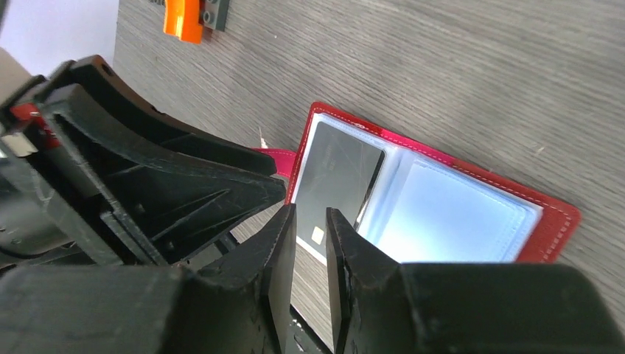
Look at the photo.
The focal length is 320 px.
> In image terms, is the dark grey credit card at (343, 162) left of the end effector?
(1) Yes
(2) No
(2) No
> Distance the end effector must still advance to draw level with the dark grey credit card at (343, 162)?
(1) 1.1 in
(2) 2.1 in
(2) 2.1 in
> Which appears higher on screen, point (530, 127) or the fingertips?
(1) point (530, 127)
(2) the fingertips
(1) point (530, 127)
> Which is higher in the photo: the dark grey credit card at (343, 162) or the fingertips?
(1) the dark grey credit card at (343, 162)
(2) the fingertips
(1) the dark grey credit card at (343, 162)
